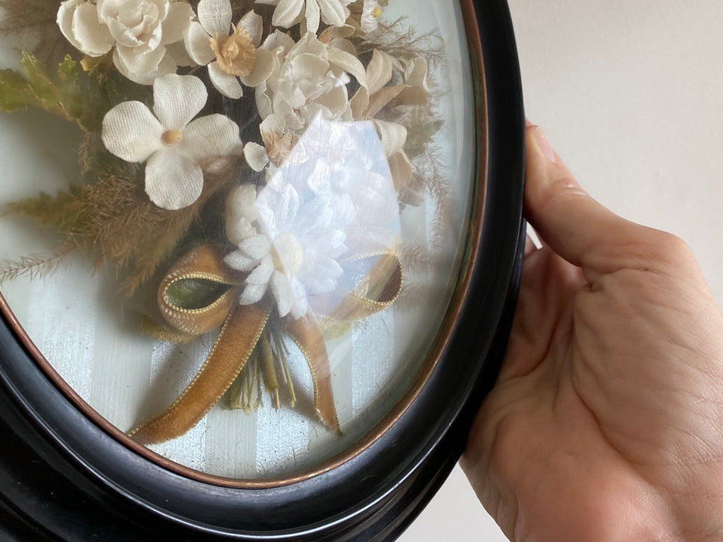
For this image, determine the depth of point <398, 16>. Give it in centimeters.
Roughly 40 cm

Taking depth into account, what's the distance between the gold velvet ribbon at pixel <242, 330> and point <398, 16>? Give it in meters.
Roughly 0.15 m

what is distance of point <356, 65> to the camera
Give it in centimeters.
Roughly 38 cm

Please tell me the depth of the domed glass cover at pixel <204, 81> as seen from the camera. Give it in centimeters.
Roughly 33 cm

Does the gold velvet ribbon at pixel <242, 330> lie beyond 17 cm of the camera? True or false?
True

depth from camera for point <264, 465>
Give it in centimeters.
Roughly 33 cm

